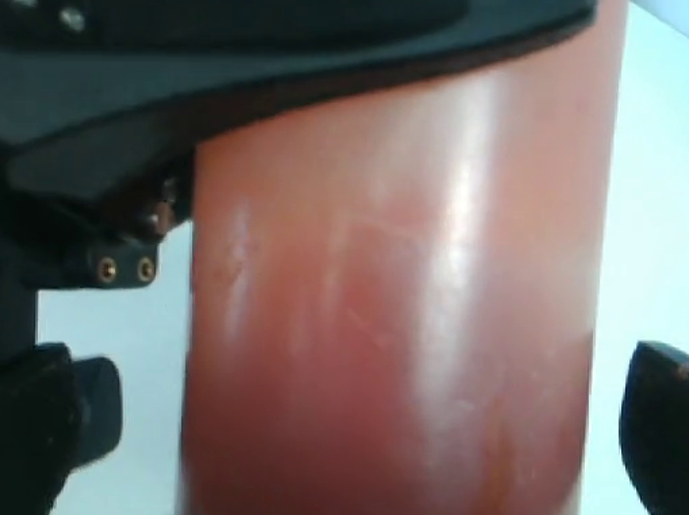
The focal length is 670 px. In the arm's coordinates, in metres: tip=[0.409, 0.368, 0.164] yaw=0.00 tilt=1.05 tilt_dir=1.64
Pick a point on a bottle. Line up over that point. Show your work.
Bottle: at (394, 348)
Where the gripper would land: (347, 424)
Error right in the picture ≈ 0.009 m
Error up in the picture ≈ -0.006 m, ignoring height (the point only appears above the landing spot because of the viewpoint)
Picture right, in the arm's axes = (cos(yaw), sin(yaw)) = (cos(0.00), sin(0.00)) = (1.000, 0.000)
Picture up, in the arm's axes = (-sin(yaw), cos(yaw)) = (0.000, 1.000)
Move = error right × picture right + error up × picture up = 0.009 × (1.000, 0.000) + (-0.006) × (0.000, 1.000) = (0.009, -0.006) m
New position = tip + move = (0.409, 0.368) + (0.009, -0.006) = (0.418, 0.362) m
Length of the move = √(0.009² + (-0.006)²) = 0.011 m
Lined up before the move (within 0.02 m)? 0.011 < 0.02, so yes
